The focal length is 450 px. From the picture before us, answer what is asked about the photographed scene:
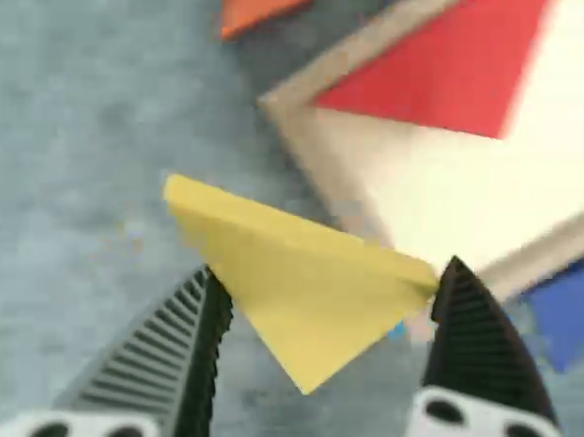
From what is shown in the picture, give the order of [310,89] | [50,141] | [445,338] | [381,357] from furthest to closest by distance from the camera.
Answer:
1. [381,357]
2. [50,141]
3. [310,89]
4. [445,338]

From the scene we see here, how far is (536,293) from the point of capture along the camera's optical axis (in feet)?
0.56

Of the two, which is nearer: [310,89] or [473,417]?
[473,417]

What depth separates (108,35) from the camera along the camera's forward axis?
13.5 cm

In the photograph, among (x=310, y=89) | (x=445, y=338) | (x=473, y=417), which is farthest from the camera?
(x=310, y=89)

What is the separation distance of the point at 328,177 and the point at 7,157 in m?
0.11

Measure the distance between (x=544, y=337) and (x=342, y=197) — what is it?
10.3 centimetres

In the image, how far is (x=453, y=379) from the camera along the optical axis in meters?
0.08

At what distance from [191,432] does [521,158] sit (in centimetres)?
12.2

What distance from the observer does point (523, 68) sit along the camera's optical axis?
4.94 inches

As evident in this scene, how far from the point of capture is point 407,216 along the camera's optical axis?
152mm

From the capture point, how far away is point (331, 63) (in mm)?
123

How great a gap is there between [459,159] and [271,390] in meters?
0.12

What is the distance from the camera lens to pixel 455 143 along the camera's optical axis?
14.2 centimetres

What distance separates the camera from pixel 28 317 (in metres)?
0.18

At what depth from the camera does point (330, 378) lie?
7.44 inches

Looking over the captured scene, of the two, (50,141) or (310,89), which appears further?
(50,141)

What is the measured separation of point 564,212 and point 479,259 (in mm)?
30

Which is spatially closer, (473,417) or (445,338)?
(473,417)

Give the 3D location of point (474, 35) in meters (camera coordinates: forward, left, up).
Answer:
(0.121, -0.049, 0.049)

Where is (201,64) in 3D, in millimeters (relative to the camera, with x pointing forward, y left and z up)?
(137, 28, 48)

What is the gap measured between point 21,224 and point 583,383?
23.3 cm

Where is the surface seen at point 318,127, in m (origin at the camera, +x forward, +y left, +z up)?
(0.142, -0.008, 0.029)
